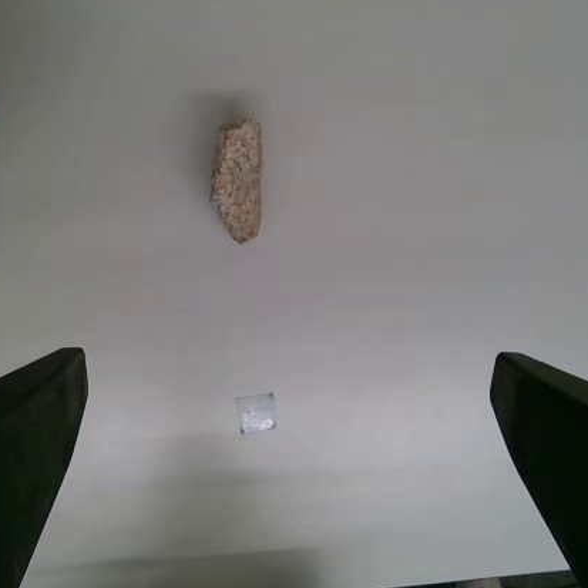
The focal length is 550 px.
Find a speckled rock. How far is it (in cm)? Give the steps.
Pixel: (238, 157)
Edges: (236, 123), (236, 241)
Apparent size = 241 - 123 = 118 px
Actual size: about 6.5 cm
Depth = focal length * actual size / apparent size = 550 * 6.5 / 118 = 30.3 cm
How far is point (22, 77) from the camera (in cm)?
30.4
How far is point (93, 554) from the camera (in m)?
0.354
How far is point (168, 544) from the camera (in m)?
0.359
